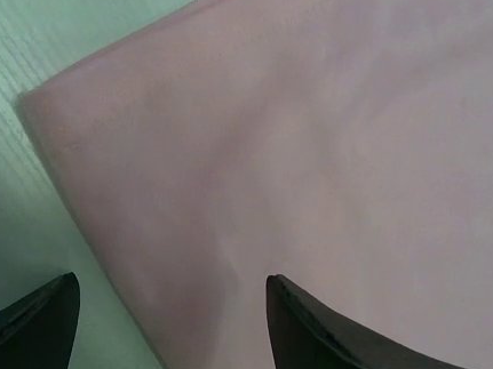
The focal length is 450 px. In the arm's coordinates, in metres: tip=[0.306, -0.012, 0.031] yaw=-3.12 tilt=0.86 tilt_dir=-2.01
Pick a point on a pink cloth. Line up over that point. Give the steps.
Pink cloth: at (333, 125)
Spot straight below the gripper: (152, 270)
Gap right in the image ≈ 0.081 m
Gap up in the image ≈ 0.055 m
Image right, in the arm's axes = (cos(yaw), sin(yaw)) = (cos(-3.12), sin(-3.12)) = (-1.000, -0.022)
Image up, in the arm's axes = (-sin(yaw), cos(yaw)) = (0.022, -1.000)
Move = gap right × image right + gap up × image up = 0.081 × (-1.000, -0.022) + 0.055 × (0.022, -1.000) = (-0.080, -0.057) m
Goal = tip + move = (0.306, -0.012) + (-0.080, -0.057) = (0.226, -0.069) m
Distance to move = √((-0.080)² + (-0.057)²) = 0.098 m
Already lined up (within 0.02 m)? 0.098 ≥ 0.02, so no
